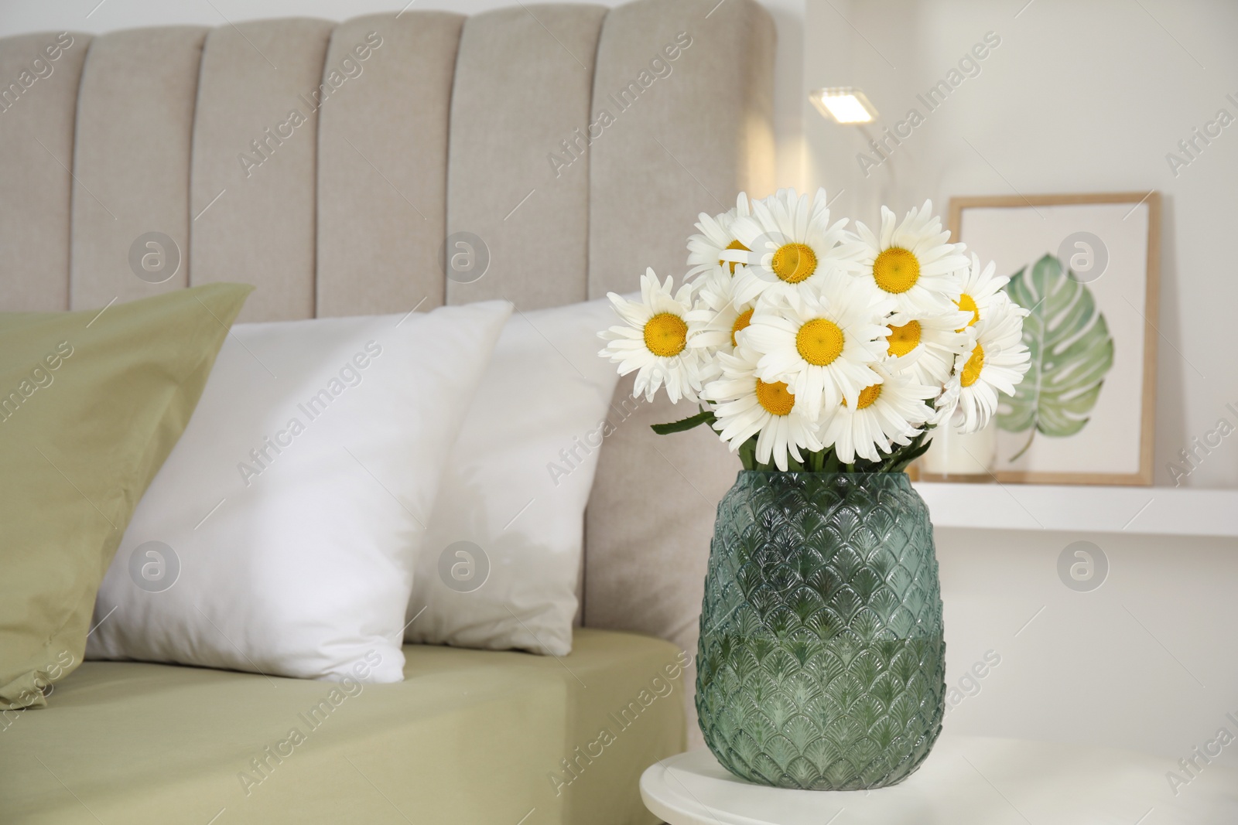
Edge to edge, the white daisy flower located at x=821, y=340 spans 0.089 m.
Side to side, the width of the green glass vase is about 0.161 m.
Taking the bouquet of daisies and the picture frame at their real sizes, the bigger is the picture frame.
From where the picture was taken, the picture frame is about 1.645 m away.
